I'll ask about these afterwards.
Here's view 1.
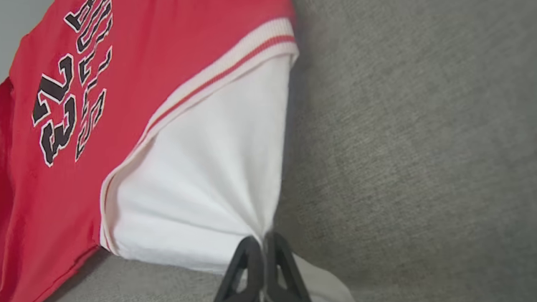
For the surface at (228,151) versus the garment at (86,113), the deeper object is the garment at (86,113).
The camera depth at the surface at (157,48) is 20.8 cm.
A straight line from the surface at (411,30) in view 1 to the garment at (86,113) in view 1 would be 23.8 cm long.
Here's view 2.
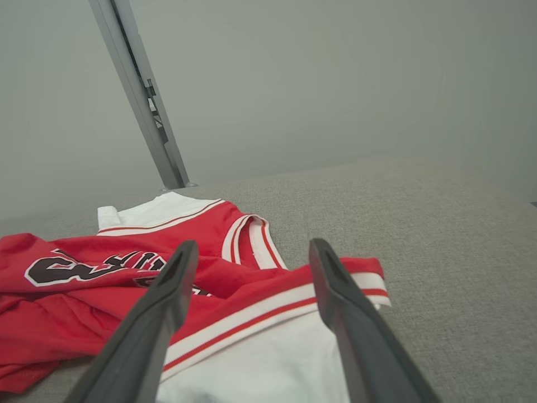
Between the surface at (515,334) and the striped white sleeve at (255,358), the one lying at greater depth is the surface at (515,334).
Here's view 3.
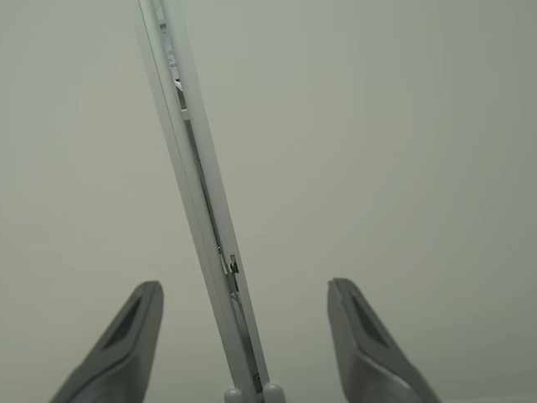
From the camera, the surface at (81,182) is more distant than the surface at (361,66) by 9.6 cm.
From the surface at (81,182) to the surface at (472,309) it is 68.3 cm.
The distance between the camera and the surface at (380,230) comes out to 64.7 cm.
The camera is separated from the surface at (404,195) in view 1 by 12.1 cm.
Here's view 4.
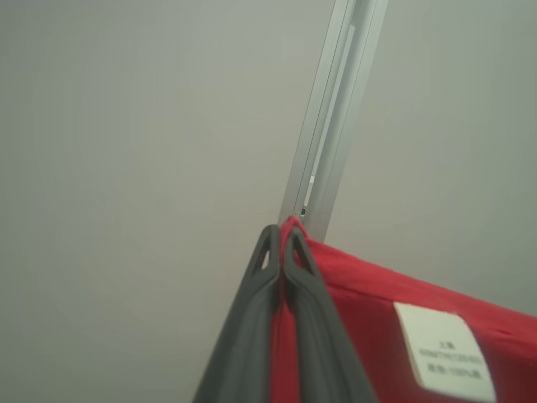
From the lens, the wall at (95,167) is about 31.5 cm away.
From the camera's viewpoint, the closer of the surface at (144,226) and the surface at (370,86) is the surface at (144,226).
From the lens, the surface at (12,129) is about 29.5 cm away.
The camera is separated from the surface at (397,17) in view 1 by 12.8 cm.
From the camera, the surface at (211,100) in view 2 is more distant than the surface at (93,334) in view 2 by 42.6 cm.
